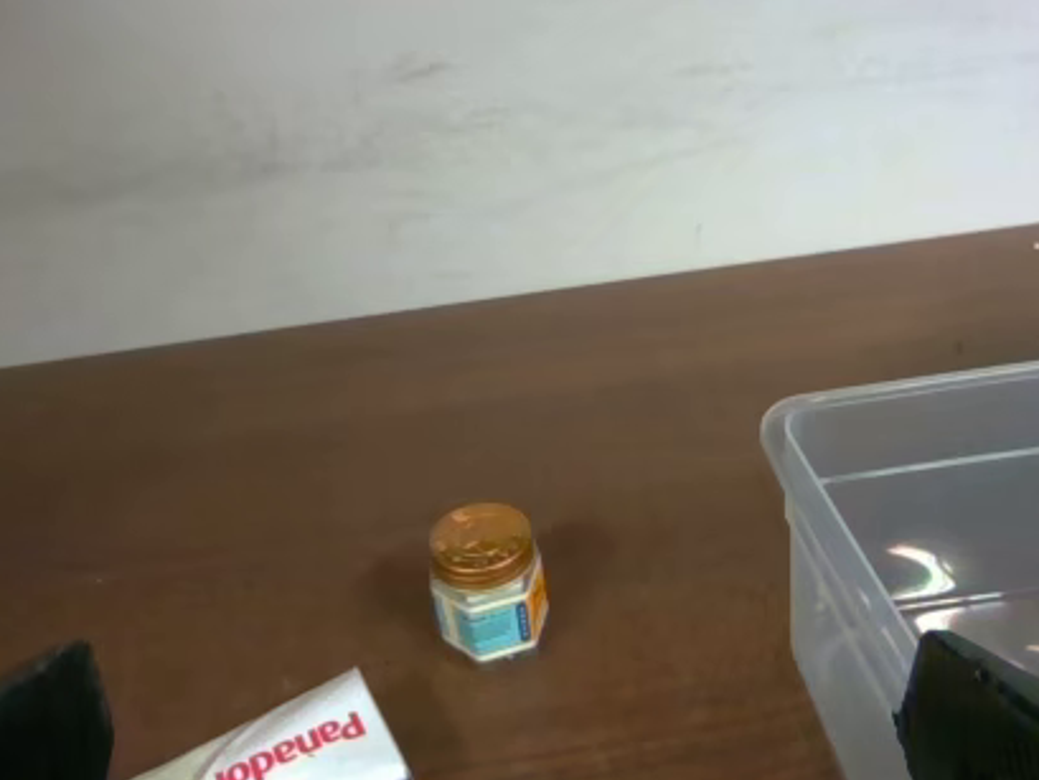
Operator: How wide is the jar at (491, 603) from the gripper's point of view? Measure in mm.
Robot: 41 millimetres.
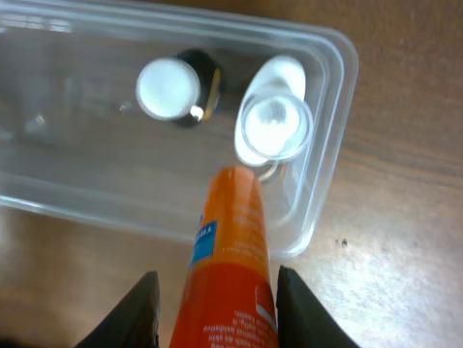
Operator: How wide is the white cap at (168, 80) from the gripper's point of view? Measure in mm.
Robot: 33 millimetres.
